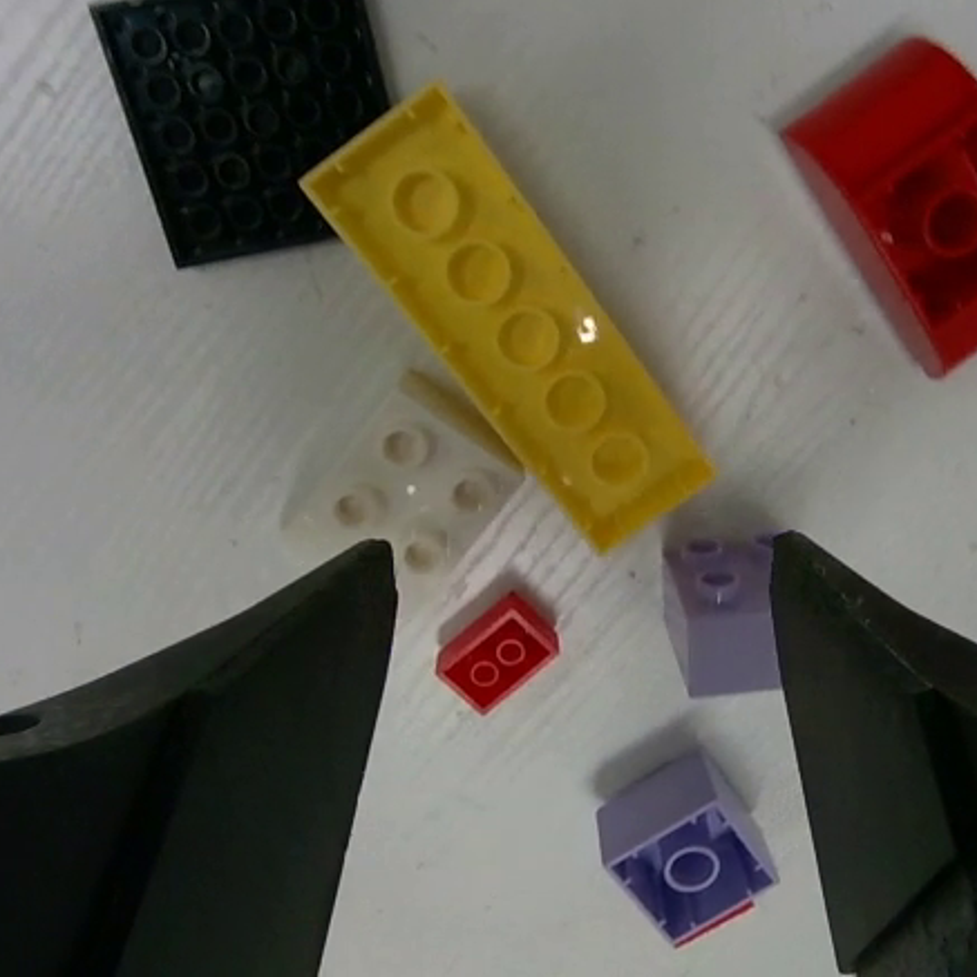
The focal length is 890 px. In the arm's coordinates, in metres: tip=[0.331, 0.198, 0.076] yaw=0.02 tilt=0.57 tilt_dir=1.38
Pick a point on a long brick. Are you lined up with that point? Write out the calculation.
Long brick: pixel (517, 340)
Where the gripper would land: (564, 484)
Error right in the image: about -0.008 m
Error up in the image: about 0.030 m
Image right, in the arm's axes = (cos(yaw), sin(yaw)) = (cos(0.02), sin(0.02)) = (1.000, 0.020)
Image up, in the arm's axes = (-sin(yaw), cos(yaw)) = (-0.020, 1.000)
Move = error right * image right + error up * image up = -0.008 * (1.000, 0.020) + 0.030 * (-0.020, 1.000) = (-0.009, 0.030) m
Target = tip + move = (0.331, 0.198) + (-0.009, 0.030) = (0.322, 0.228) m
Length of the move = sqrt((-0.009)^2 + 0.030^2) = 0.031 m
Lined up (within 0.02 m)? 0.031 >= 0.02, so no
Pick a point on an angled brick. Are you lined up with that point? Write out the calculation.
Angled brick: pixel (394, 497)
Where the gripper would land: (564, 484)
Error right in the image: about -0.034 m
Error up in the image: about 0.002 m
Image right, in the arm's axes = (cos(yaw), sin(yaw)) = (cos(0.02), sin(0.02)) = (1.000, 0.020)
Image up, in the arm's axes = (-sin(yaw), cos(yaw)) = (-0.020, 1.000)
Move = error right * image right + error up * image up = -0.034 * (1.000, 0.020) + 0.002 * (-0.020, 1.000) = (-0.034, 0.001) m
Target = tip + move = (0.331, 0.198) + (-0.034, 0.001) = (0.297, 0.199) m
Length of the move = sqrt((-0.034)^2 + 0.001^2) = 0.034 m
Lined up (within 0.02 m)? 0.034 >= 0.02, so no
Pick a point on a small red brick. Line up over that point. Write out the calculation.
Small red brick: pixel (497, 649)
Where the gripper would land: (564, 484)
Error right in the image: about -0.016 m
Error up in the image: about -0.040 m
Image right, in the arm's axes = (cos(yaw), sin(yaw)) = (cos(0.02), sin(0.02)) = (1.000, 0.020)
Image up, in the arm's axes = (-sin(yaw), cos(yaw)) = (-0.020, 1.000)
Move = error right * image right + error up * image up = -0.016 * (1.000, 0.020) + (-0.040) * (-0.020, 1.000) = (-0.015, -0.040) m
Target = tip + move = (0.331, 0.198) + (-0.015, -0.040) = (0.316, 0.158) m
Length of the move = sqrt((-0.015)^2 + (-0.040)^2) = 0.043 m
Lined up to begin with (within 0.02 m)? 0.043 >= 0.02, so no
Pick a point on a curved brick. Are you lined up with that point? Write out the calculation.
Curved brick: pixel (931, 202)
Where the gripper would land: (564, 484)
Error right in the image: about 0.070 m
Error up in the image: about 0.056 m
Image right, in the arm's axes = (cos(yaw), sin(yaw)) = (cos(0.02), sin(0.02)) = (1.000, 0.020)
Image up, in the arm's axes = (-sin(yaw), cos(yaw)) = (-0.020, 1.000)
Move = error right * image right + error up * image up = 0.070 * (1.000, 0.020) + 0.056 * (-0.020, 1.000) = (0.069, 0.057) m
Target = tip + move = (0.331, 0.198) + (0.069, 0.057) = (0.400, 0.255) m
Length of the move = sqrt(0.069^2 + 0.057^2) = 0.089 m
Lined up (within 0.02 m)? 0.089 >= 0.02, so no
